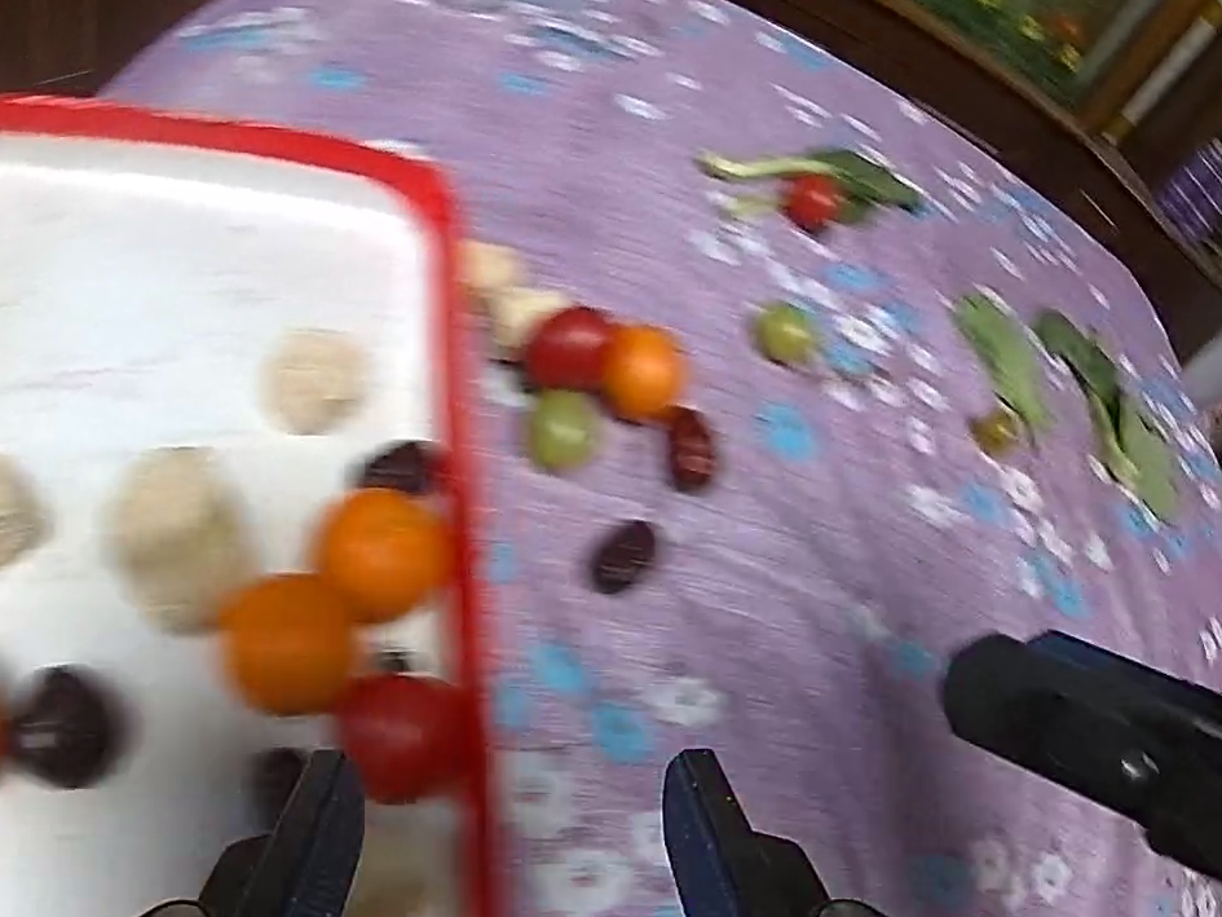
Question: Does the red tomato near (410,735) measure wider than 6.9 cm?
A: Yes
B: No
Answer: B

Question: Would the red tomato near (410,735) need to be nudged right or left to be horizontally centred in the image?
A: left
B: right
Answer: B

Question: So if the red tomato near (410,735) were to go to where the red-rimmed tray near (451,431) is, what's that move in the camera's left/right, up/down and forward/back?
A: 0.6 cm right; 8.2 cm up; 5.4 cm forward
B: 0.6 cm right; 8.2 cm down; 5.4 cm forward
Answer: A

